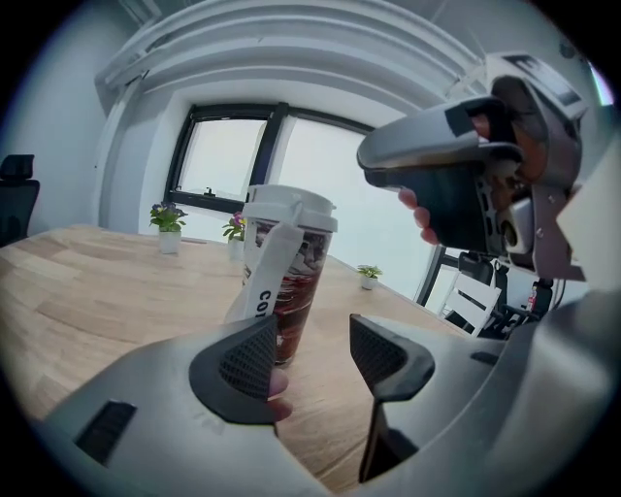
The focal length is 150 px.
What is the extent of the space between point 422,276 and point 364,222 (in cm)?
83.2

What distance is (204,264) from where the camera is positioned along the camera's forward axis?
35.1 centimetres

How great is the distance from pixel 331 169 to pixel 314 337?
1121mm

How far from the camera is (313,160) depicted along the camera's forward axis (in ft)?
3.37

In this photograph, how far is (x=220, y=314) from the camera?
204mm

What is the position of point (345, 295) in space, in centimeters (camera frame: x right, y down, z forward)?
(9.0, 13.5, 38.8)

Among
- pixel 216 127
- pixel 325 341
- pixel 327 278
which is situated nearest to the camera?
pixel 325 341

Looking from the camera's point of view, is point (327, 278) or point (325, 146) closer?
point (327, 278)

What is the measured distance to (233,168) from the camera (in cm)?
100.3

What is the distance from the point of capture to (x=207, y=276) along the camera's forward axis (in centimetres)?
30.0

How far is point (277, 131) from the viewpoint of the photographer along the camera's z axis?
896 mm

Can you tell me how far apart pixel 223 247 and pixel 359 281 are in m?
0.55

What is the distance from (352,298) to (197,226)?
53.43 inches

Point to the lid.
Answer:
(288, 210)

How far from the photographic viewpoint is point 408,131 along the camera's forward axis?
0.06 metres

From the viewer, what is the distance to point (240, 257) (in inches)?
17.36

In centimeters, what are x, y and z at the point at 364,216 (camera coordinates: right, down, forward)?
(40.4, -23.8, 111.7)

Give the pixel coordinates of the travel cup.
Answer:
[297,290]

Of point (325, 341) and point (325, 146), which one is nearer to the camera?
point (325, 341)
